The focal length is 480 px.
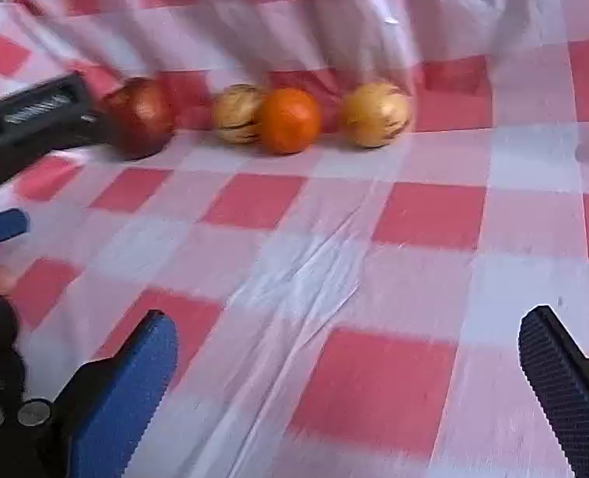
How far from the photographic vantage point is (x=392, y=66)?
305 millimetres

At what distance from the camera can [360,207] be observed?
270 mm

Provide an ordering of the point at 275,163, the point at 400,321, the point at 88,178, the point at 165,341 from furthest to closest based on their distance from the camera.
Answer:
the point at 88,178
the point at 275,163
the point at 400,321
the point at 165,341

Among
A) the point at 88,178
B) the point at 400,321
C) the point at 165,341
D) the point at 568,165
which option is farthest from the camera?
the point at 88,178

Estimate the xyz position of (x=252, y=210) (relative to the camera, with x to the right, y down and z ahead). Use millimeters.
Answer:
(-26, -17, 293)

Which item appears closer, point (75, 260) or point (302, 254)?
point (302, 254)

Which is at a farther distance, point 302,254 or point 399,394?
point 302,254

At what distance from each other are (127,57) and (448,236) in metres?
0.321

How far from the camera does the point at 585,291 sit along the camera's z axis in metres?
0.185

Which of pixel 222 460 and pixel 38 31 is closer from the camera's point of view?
pixel 222 460

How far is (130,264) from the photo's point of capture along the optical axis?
0.280 m

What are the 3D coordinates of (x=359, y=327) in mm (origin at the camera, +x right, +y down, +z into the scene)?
(28, 39, 206)

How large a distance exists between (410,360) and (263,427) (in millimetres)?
65

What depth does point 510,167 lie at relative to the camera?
0.263m

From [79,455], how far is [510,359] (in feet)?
0.522

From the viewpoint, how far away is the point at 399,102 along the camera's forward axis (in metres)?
0.291

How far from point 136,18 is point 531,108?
1.045 ft

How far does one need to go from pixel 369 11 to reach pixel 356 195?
0.119m

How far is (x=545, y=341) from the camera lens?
9.6cm

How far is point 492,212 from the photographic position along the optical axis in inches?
9.46

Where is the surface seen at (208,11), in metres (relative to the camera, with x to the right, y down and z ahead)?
(-0.069, -0.171, 0.332)

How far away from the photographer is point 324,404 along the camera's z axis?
0.596 ft

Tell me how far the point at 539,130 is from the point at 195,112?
0.892 ft
